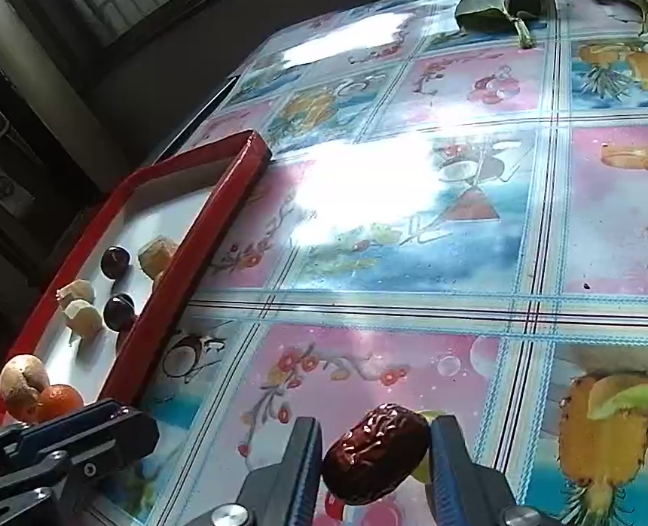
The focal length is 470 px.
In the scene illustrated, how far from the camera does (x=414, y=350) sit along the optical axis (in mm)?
195

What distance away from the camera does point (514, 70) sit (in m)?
0.323

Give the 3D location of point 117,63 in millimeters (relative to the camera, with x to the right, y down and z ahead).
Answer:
(-907, -883, 1750)

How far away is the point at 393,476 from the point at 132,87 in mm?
2088

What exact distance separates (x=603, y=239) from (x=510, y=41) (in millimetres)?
270

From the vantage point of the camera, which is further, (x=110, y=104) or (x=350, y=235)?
(x=110, y=104)

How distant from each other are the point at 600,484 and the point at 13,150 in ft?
6.663

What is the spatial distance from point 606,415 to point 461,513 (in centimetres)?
9.5

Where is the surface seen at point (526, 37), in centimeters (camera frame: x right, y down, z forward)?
(17.2, -20.7, 34.9)

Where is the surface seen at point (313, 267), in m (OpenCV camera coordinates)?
(-0.006, 0.003, 0.267)

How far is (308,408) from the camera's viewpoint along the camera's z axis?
0.200 m

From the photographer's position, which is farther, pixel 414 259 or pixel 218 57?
pixel 218 57

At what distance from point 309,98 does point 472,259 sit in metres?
0.312

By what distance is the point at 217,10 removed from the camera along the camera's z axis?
145.4 centimetres

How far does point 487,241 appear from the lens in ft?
0.712

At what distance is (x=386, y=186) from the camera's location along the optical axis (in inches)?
11.24

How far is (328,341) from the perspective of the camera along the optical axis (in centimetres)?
22.2

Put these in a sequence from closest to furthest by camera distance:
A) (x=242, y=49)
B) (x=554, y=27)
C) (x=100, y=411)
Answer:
(x=100, y=411) < (x=554, y=27) < (x=242, y=49)

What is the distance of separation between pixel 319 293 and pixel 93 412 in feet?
0.433

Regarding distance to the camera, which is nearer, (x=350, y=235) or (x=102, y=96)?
(x=350, y=235)

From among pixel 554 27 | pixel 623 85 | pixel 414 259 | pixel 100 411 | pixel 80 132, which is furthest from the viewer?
pixel 80 132

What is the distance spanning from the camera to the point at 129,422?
0.166 metres

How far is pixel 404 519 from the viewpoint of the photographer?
14.5 cm
